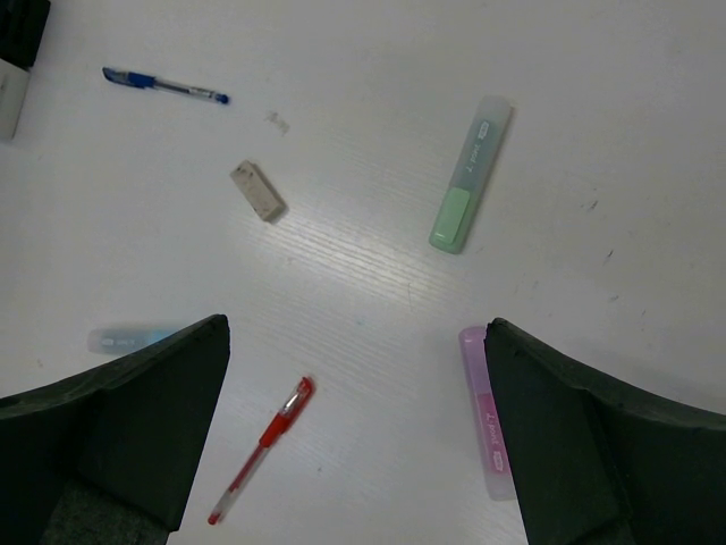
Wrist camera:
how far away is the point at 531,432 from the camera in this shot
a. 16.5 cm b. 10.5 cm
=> b
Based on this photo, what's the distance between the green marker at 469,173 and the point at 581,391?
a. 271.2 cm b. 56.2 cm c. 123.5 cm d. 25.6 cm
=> d
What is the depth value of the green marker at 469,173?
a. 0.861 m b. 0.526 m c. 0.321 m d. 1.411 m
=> c
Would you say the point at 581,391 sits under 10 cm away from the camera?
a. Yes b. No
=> a
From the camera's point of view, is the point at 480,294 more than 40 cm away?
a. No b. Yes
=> a
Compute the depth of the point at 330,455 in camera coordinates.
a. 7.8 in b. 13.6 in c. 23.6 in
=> b
